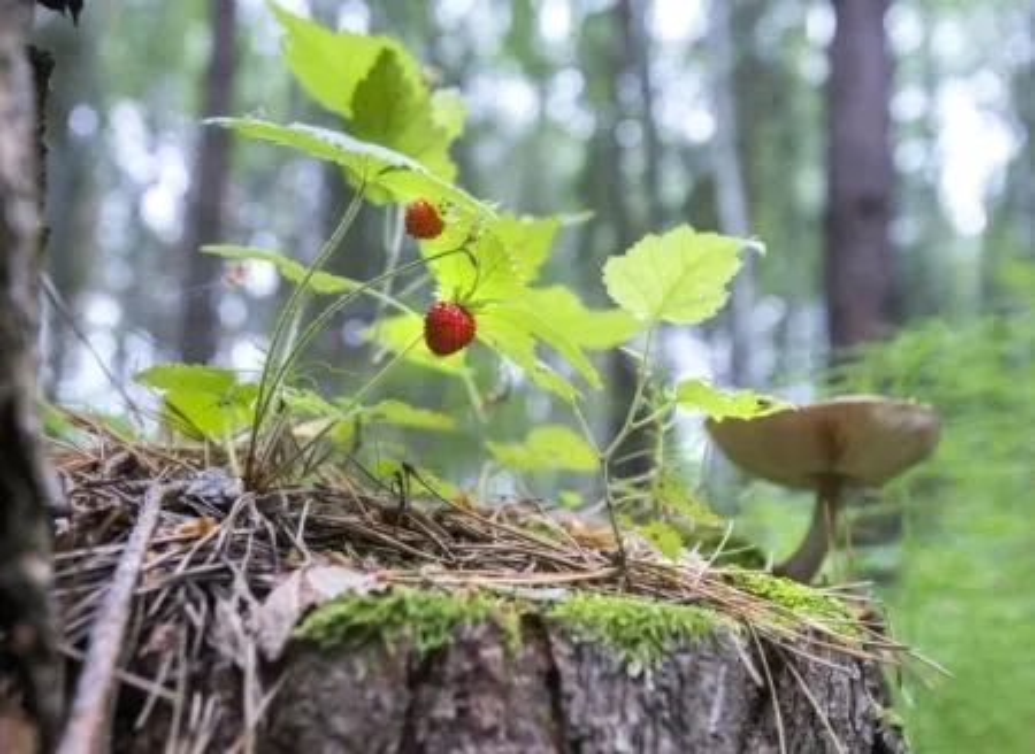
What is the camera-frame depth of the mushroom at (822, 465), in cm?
34.0
